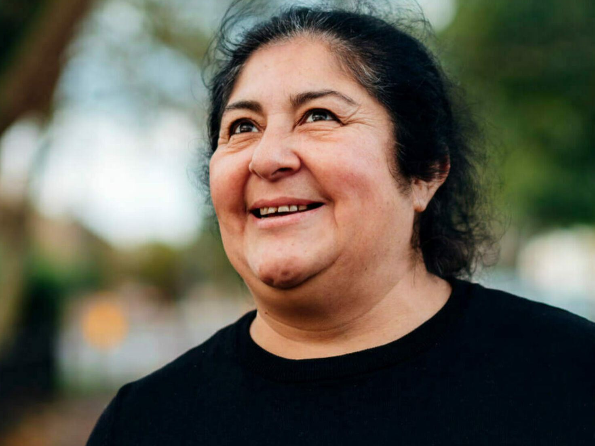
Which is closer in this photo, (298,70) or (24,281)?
(298,70)

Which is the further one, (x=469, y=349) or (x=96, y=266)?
(x=96, y=266)

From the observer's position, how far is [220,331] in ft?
6.31

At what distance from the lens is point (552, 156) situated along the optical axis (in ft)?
42.2

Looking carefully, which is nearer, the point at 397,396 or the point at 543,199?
the point at 397,396

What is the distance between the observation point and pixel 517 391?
1.58 metres

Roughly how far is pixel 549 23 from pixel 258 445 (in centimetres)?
983

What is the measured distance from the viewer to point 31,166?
10.0 metres

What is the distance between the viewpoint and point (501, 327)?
1710 millimetres

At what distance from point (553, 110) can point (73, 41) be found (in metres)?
7.95

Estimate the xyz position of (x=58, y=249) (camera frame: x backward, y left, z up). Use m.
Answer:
(-15.74, 4.52, -0.49)

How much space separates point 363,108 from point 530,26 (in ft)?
31.6

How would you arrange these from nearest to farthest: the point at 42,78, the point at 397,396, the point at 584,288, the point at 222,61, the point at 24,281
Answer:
1. the point at 397,396
2. the point at 222,61
3. the point at 42,78
4. the point at 24,281
5. the point at 584,288

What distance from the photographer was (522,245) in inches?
1236

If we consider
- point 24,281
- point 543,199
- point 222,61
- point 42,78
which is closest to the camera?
point 222,61

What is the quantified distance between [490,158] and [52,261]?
11796 mm

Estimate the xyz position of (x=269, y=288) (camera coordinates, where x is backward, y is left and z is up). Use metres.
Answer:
(-1.70, 0.06, -0.13)

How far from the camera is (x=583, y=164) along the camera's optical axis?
1303cm

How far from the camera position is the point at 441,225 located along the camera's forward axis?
1967 millimetres

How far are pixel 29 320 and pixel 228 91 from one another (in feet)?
35.0

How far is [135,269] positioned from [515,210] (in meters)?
17.7

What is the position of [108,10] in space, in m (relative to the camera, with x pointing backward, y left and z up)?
(-9.05, 2.06, 2.32)

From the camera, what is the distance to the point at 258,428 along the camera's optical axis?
163 centimetres
